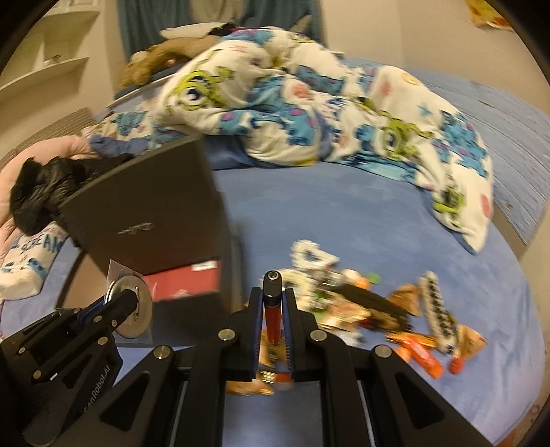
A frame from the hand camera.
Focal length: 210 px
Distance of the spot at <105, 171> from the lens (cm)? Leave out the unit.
78.4
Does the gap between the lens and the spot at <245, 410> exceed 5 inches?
yes
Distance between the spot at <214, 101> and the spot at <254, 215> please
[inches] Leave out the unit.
15.1
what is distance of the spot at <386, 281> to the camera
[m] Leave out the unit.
0.305
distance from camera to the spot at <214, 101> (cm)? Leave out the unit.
52.6
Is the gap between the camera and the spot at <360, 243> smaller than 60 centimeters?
yes
